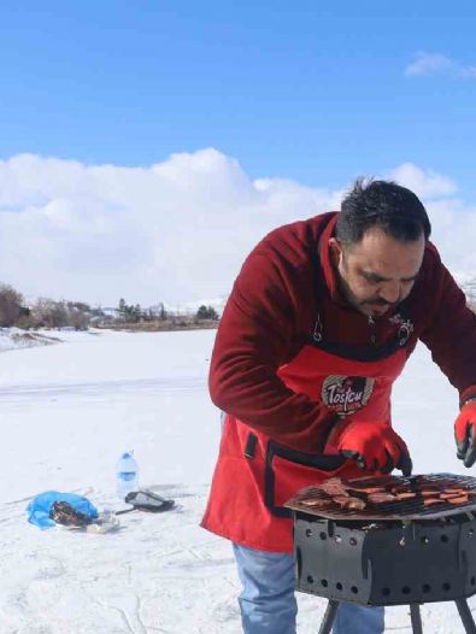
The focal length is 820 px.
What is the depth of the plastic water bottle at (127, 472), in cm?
582.8
